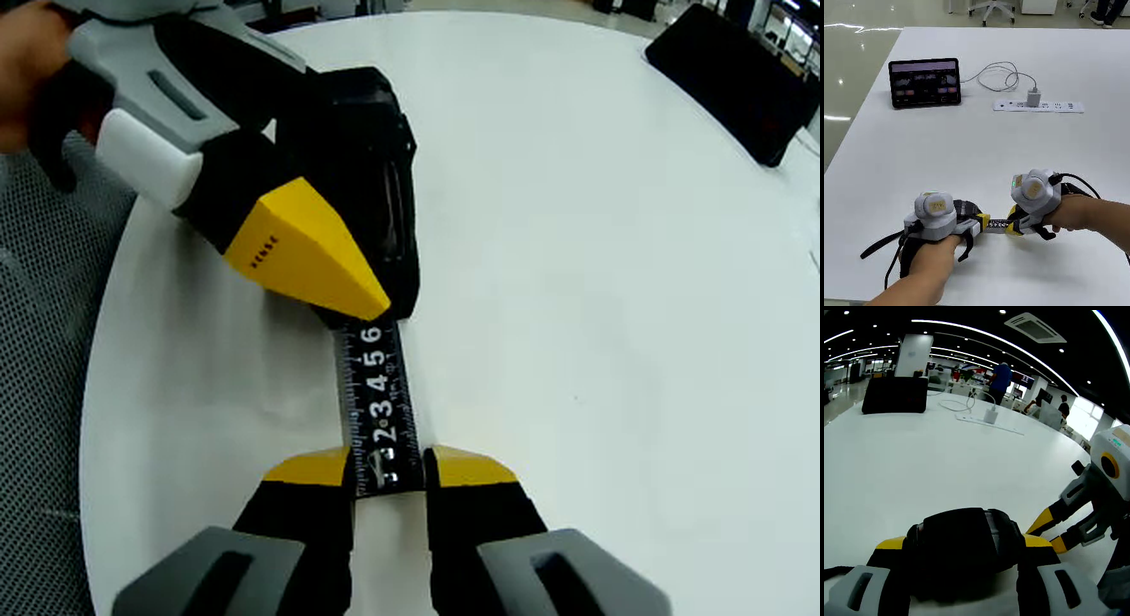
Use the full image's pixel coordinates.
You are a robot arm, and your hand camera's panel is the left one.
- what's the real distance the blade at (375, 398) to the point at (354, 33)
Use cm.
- Approx. 39.4 cm
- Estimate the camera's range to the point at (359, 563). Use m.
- Approx. 0.110 m
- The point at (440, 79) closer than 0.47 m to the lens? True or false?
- True
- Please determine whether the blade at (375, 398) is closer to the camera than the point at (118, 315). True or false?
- True
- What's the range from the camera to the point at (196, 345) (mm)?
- Approx. 149 mm
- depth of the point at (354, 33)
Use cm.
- Approx. 32.0 cm
